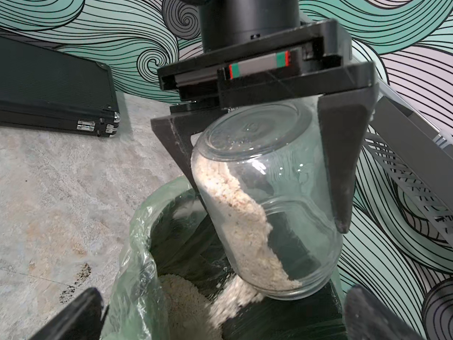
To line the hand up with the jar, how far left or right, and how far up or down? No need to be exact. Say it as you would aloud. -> Two centimetres right and three centimetres up.
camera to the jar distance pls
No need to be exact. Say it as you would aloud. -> Twelve centimetres.
